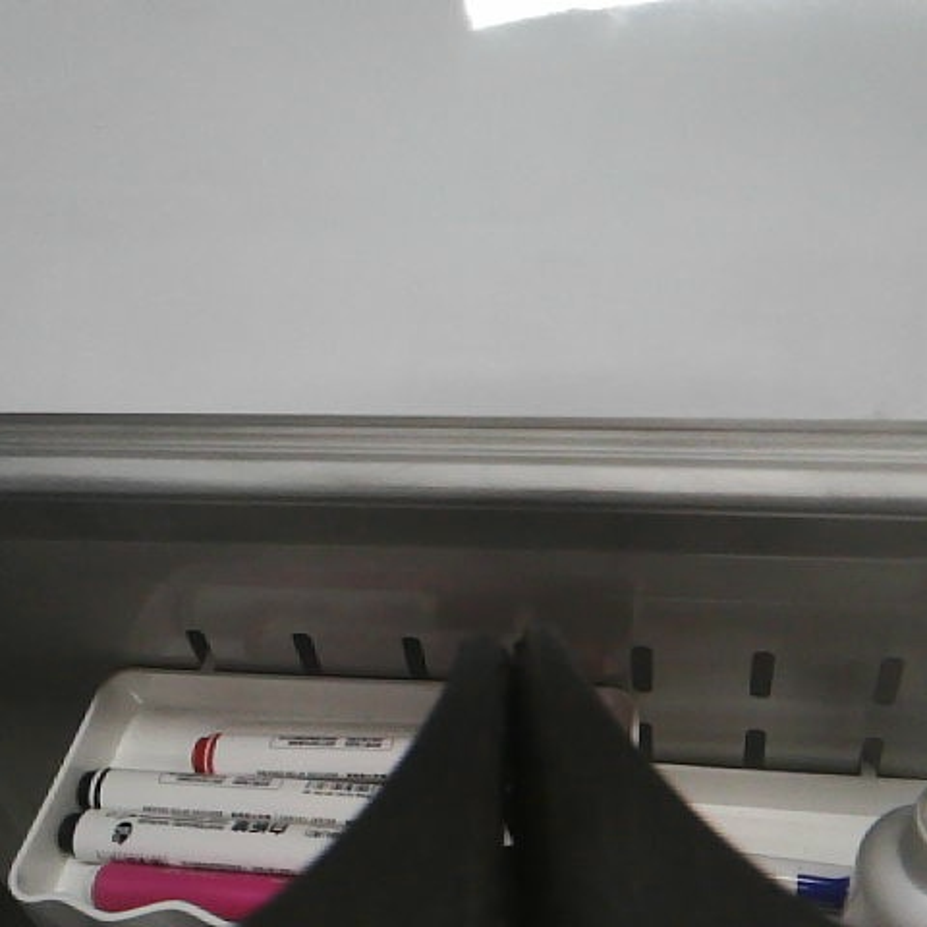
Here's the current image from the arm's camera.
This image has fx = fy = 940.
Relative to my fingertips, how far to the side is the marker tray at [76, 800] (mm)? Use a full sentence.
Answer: The lateral shift required before the jaws line up with the marker tray at [76, 800] is 148 millimetres left.
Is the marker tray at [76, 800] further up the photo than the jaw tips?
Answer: No.
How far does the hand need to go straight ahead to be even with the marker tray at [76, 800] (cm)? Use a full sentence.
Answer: Looking down the gripper's axis, the fingertips are behind the marker tray at [76, 800] by 16.4 centimetres.
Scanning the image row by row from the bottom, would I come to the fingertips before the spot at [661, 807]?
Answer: No.
